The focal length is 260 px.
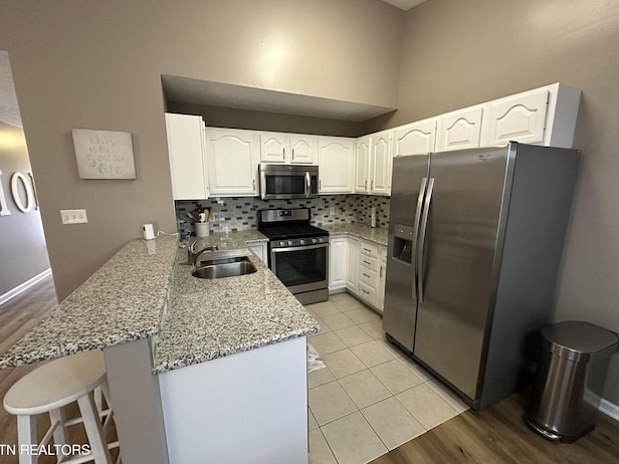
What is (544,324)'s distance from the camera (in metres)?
1.93

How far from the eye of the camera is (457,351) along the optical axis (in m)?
1.82

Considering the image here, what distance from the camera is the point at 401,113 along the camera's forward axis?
3.09 metres

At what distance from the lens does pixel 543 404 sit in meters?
1.61

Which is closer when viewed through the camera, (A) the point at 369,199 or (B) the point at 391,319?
(B) the point at 391,319

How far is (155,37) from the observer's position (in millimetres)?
2032

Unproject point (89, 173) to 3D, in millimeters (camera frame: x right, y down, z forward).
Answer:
(-1708, -458, 2034)

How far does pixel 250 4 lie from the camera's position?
7.25ft

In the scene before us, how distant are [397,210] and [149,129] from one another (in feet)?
7.12

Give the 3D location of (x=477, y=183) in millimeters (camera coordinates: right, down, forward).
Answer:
(1026, -297, 1591)

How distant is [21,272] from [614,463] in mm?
6628

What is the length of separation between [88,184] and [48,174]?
0.25 meters

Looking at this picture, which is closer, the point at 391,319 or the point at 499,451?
the point at 499,451

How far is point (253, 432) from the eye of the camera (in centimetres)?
113

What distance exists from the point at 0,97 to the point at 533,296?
529 cm

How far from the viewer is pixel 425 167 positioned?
1920mm

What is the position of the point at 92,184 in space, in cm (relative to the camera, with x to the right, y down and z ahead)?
(-173, -38, 209)

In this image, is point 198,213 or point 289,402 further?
point 198,213

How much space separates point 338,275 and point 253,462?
7.97 feet

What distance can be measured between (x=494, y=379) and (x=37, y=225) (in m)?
6.71

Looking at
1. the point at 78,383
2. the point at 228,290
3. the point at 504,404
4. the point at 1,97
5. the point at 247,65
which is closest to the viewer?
the point at 78,383

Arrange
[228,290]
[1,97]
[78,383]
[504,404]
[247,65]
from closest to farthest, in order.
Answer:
[78,383], [228,290], [504,404], [247,65], [1,97]

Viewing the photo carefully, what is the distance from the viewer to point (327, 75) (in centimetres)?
260
